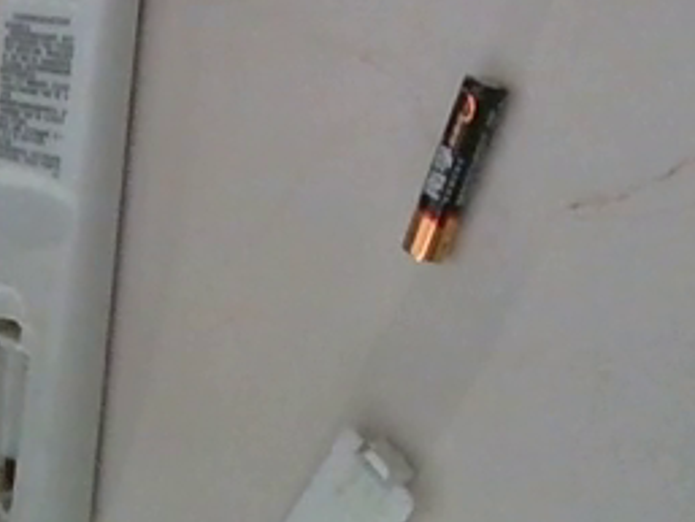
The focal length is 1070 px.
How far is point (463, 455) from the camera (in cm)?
24.2
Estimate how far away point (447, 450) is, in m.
0.245
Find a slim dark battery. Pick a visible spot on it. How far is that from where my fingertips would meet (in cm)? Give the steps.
Where the fingertips would meet: at (364, 493), depth ~ 9.4 cm
Slim dark battery: at (436, 223), depth ~ 23.8 cm
Forward = object depth - fingertip depth = 23.8 - 9.4 = 14.4 cm
Right of the fingertips ~ 1.8 cm
Down from the fingertips ~ -0.9 cm
Straight-line distance = sqrt(forward**2 + right**2 + down**2) = sqrt(14.4**2 + 1.8**2 + (-0.9)**2) = 14.5 cm
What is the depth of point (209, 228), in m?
0.287
